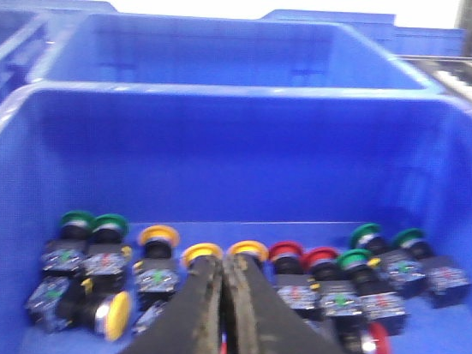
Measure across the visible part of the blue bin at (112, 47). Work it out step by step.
Actual size: about 41.9 cm
Edges: (51, 48), (402, 62)
Apparent size = sqrt((402 - 51)^2 + (62 - 48)^2) = 351 px
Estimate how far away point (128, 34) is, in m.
0.651
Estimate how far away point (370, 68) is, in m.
0.581
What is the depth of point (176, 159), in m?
0.429
